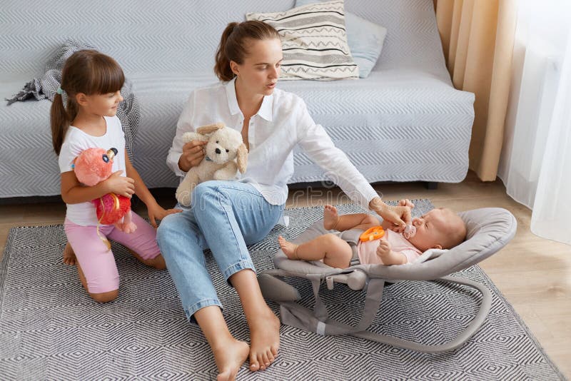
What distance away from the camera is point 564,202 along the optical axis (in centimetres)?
201

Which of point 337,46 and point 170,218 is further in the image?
point 337,46

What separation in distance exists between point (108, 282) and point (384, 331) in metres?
0.85

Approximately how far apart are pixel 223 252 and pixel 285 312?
0.88 feet

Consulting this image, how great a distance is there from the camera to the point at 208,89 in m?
1.88

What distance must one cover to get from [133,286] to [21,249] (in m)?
0.51

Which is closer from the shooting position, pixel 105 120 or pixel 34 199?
pixel 105 120

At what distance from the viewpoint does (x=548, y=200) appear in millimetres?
2045

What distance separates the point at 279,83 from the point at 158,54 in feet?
2.02

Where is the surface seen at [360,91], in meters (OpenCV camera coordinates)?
(0.31, -0.41, 2.33)

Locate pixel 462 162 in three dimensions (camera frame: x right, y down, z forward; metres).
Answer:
(0.75, -0.12, 2.40)

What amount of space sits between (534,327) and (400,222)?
0.49 m

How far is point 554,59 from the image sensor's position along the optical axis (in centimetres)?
204

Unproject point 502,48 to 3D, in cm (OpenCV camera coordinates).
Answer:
(87, -57, 226)

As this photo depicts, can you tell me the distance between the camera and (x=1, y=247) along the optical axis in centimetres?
208

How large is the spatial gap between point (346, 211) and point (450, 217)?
66 centimetres

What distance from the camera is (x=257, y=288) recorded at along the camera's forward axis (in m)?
1.59

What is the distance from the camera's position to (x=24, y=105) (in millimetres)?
2197

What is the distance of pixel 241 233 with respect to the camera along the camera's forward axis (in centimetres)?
175

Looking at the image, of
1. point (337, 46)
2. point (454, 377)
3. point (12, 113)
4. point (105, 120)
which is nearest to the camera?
point (454, 377)

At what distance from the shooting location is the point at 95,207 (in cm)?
175

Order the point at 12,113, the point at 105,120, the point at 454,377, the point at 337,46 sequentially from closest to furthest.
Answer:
the point at 454,377 < the point at 105,120 < the point at 12,113 < the point at 337,46

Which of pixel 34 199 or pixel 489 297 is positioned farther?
pixel 34 199
